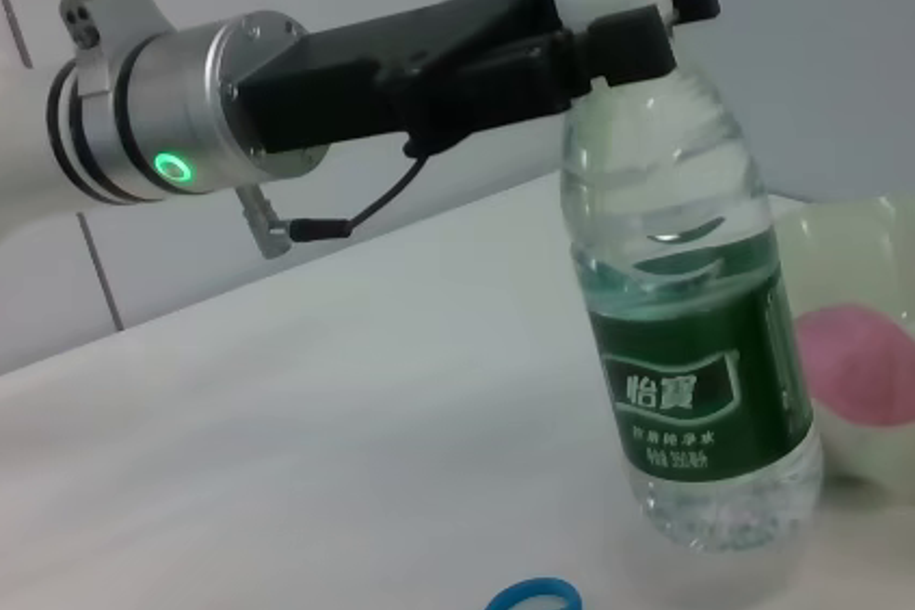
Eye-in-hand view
### Turning the camera which way, right or left, would fail to move the bottle at (665, 200) toward the centre of the frame?
left

### Would a gripper nudging the bottle at (665, 200) straight to the image's closest side edge push it right or left?
right

